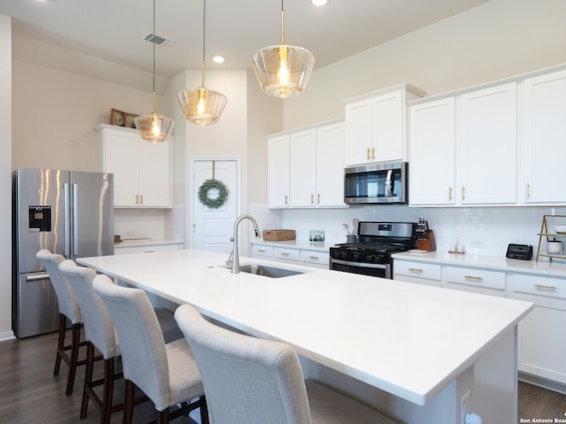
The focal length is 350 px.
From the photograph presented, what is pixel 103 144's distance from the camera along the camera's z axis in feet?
15.8

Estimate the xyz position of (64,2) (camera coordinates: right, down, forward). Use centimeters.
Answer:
(-211, -202, 345)

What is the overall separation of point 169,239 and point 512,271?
442 centimetres

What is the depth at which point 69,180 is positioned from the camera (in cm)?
398

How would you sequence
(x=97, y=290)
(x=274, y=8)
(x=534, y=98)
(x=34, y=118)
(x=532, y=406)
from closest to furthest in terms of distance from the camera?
(x=97, y=290), (x=532, y=406), (x=534, y=98), (x=274, y=8), (x=34, y=118)

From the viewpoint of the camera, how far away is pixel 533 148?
2757 millimetres

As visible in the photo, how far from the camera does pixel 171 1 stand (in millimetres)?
3469

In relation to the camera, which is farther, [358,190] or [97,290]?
[358,190]

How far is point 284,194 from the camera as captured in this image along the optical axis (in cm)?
502

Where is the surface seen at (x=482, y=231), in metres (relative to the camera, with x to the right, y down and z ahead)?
(1.90, 0.18, 3.34)

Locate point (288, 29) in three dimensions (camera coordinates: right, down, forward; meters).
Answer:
(0.06, -2.05, 3.97)

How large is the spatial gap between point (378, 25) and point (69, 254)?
423 cm

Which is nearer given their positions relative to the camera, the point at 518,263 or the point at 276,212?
the point at 518,263

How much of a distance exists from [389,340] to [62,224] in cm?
395

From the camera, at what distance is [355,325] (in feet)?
4.08

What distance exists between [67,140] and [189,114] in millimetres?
3039

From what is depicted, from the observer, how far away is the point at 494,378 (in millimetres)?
1384

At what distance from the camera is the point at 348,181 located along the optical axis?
4.10 m

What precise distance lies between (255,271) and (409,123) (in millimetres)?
2180

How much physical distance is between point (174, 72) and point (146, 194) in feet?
6.06

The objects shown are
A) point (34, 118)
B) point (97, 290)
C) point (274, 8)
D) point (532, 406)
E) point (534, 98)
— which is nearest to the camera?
point (97, 290)

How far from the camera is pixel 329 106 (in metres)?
4.90

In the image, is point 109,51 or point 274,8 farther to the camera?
point 109,51
